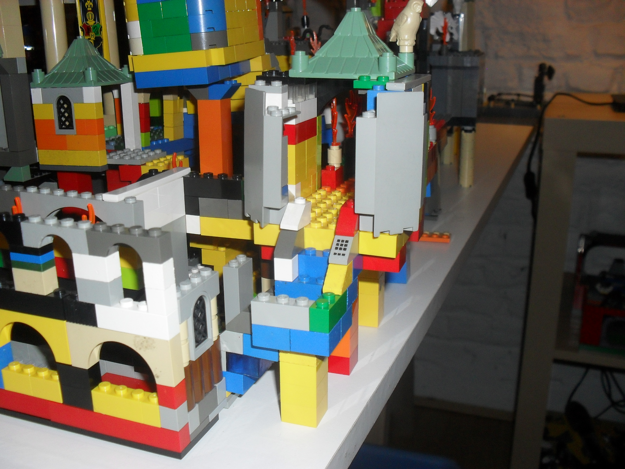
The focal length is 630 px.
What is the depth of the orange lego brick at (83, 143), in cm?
40.1
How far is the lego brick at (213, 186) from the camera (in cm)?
31.7
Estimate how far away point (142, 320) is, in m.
0.23
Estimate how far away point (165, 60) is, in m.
0.37
